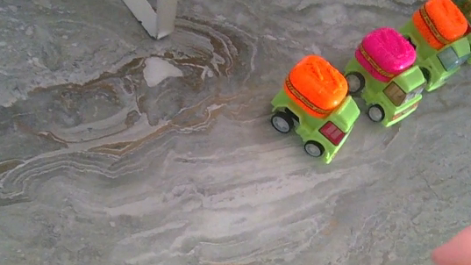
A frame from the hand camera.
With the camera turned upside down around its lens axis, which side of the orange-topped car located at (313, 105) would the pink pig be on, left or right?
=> Left.
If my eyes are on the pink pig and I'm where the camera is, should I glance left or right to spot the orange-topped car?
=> Left.
